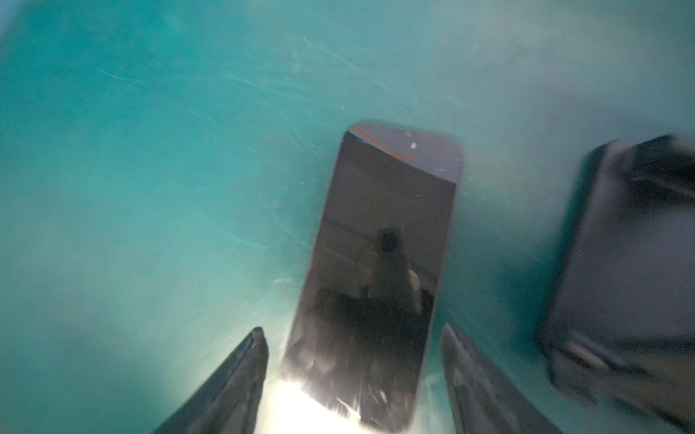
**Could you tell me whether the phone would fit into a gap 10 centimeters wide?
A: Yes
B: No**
A

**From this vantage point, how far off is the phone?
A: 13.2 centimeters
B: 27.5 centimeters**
A

